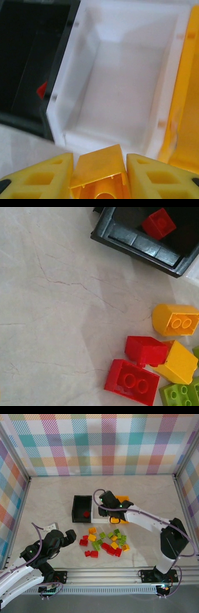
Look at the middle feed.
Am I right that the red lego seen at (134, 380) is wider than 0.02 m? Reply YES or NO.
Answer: YES
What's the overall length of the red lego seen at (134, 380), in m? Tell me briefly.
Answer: Lengthwise, the red lego seen at (134, 380) comes in at around 0.052 m.
